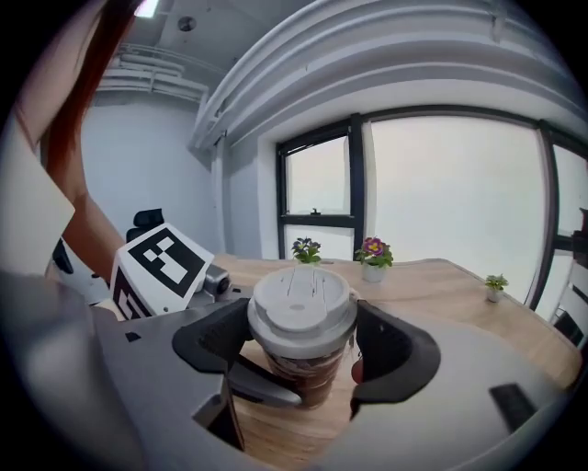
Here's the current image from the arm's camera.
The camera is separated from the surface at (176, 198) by 59 in.
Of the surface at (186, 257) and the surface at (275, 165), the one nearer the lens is the surface at (186, 257).
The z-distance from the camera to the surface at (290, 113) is 38 in.
